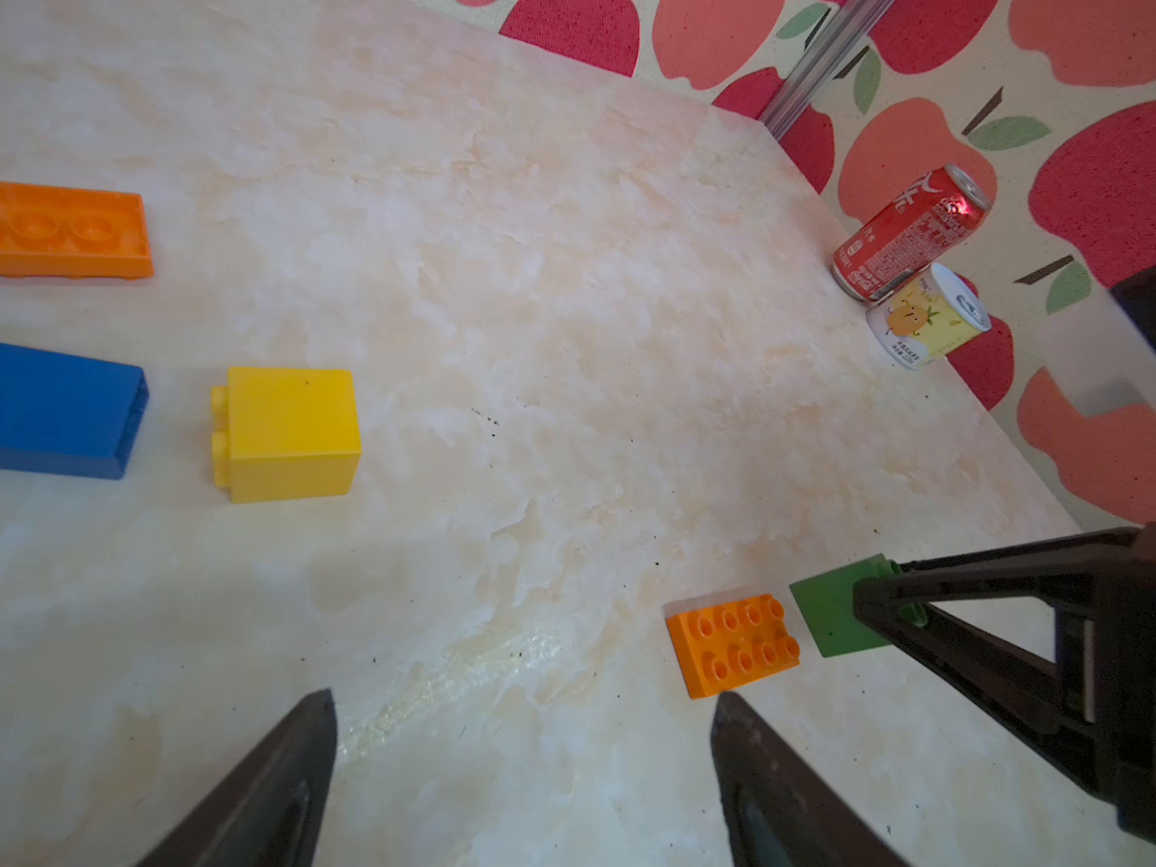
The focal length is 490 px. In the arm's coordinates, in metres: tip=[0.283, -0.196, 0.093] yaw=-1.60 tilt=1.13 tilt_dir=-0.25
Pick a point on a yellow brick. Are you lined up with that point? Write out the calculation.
Yellow brick: pixel (286, 432)
Going straight down, the gripper lands at: (410, 747)
Offset right in the image ~ -0.059 m
Offset up in the image ~ 0.076 m
Image right, in the arm's axes = (cos(yaw), sin(yaw)) = (cos(-1.60), sin(-1.60)) = (-0.029, -1.000)
Image up, in the arm's axes = (-sin(yaw), cos(yaw)) = (1.000, -0.029)
Move = offset right * image right + offset up * image up = -0.059 * (-0.029, -1.000) + 0.076 * (1.000, -0.029) = (0.078, 0.057) m
New position = tip + move = (0.283, -0.196) + (0.078, 0.057) = (0.361, -0.139) m
Distance to move = sqrt(0.078**2 + 0.057**2) = 0.097 m
Lined up (within 0.02 m)? 0.097 >= 0.02, so no
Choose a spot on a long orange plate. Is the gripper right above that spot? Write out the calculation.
Long orange plate: pixel (17, 225)
Going straight down, the gripper lands at: (410, 747)
Offset right in the image ~ -0.161 m
Offset up in the image ~ 0.139 m
Image right, in the arm's axes = (cos(yaw), sin(yaw)) = (cos(-1.60), sin(-1.60)) = (-0.029, -1.000)
Image up, in the arm's axes = (-sin(yaw), cos(yaw)) = (1.000, -0.029)
Move = offset right * image right + offset up * image up = -0.161 * (-0.029, -1.000) + 0.139 * (1.000, -0.029) = (0.144, 0.157) m
New position = tip + move = (0.283, -0.196) + (0.144, 0.157) = (0.427, -0.039) m
Distance to move = sqrt(0.144**2 + 0.157**2) = 0.213 m
Lined up (within 0.02 m)? 0.213 >= 0.02, so no
